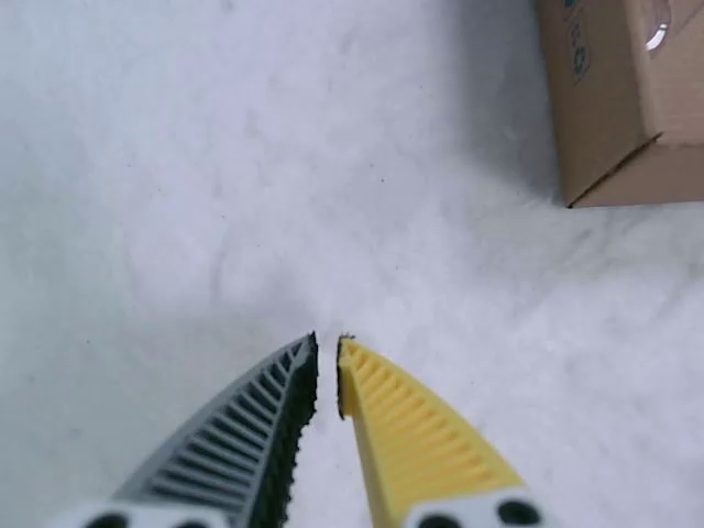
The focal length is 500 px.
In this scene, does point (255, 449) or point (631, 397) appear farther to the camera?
point (631, 397)

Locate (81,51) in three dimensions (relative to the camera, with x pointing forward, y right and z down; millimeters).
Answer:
(188, -103, -81)

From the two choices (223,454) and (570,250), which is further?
(570,250)

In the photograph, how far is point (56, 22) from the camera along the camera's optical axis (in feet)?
0.627

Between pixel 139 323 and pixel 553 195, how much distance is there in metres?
0.145

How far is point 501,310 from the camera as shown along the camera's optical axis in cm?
16.0

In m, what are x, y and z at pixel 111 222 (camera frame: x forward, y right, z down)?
(0.173, -0.084, -0.015)

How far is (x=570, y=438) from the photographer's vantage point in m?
0.151

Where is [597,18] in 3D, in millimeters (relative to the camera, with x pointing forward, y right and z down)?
(134, 66, -67)

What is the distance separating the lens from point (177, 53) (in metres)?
0.185

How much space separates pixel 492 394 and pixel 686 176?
83mm

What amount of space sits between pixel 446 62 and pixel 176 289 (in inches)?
4.86

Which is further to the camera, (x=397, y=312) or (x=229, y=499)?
(x=397, y=312)

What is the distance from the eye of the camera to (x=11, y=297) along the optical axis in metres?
0.170

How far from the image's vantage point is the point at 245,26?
186mm

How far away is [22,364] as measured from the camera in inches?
6.50

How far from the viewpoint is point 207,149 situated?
0.177 metres

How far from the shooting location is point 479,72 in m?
0.177

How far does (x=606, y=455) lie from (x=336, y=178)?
0.399 feet

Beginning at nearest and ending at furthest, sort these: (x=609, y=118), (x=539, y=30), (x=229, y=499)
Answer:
(x=229, y=499) < (x=609, y=118) < (x=539, y=30)

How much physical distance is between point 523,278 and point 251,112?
111 millimetres

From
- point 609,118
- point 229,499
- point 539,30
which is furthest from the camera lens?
point 539,30

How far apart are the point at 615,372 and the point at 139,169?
172 millimetres
